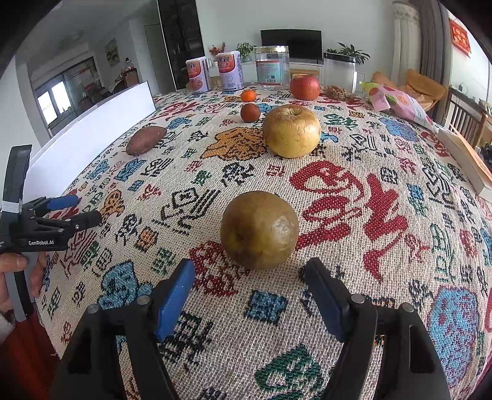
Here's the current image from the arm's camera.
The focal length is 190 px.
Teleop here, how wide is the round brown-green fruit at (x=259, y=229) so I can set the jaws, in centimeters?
4.6 cm
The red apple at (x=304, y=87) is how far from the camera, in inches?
12.6 in
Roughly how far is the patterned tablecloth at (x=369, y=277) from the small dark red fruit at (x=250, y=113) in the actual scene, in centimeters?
26.7 cm
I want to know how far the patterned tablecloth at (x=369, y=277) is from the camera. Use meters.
0.108 m
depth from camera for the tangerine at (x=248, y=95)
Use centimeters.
35.2 cm
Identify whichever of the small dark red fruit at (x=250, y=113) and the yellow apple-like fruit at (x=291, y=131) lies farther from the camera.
The small dark red fruit
